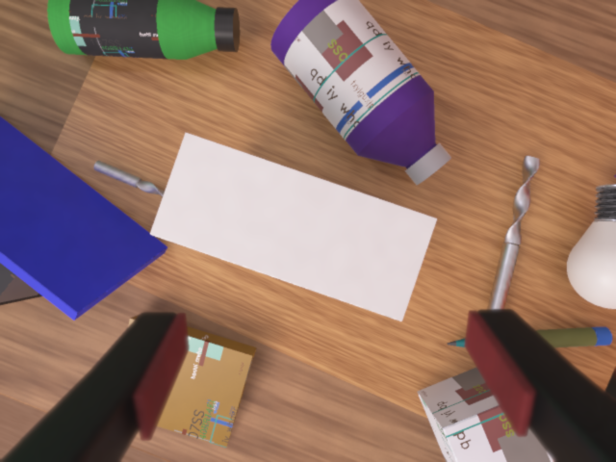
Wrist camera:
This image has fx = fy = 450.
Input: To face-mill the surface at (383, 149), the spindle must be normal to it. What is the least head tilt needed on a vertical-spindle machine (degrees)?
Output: around 62 degrees
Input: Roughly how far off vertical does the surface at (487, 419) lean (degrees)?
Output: around 90 degrees
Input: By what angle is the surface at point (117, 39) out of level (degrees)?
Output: around 51 degrees
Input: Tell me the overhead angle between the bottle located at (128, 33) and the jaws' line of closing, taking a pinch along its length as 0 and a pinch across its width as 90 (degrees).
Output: around 3 degrees
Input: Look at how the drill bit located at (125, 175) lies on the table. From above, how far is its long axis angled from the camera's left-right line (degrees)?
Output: around 23 degrees
